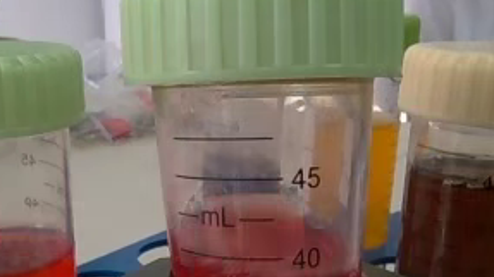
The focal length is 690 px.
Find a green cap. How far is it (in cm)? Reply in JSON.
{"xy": [253, 21], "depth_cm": 6.8}
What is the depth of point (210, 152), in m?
0.08
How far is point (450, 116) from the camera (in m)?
0.12
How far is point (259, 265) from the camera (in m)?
0.08
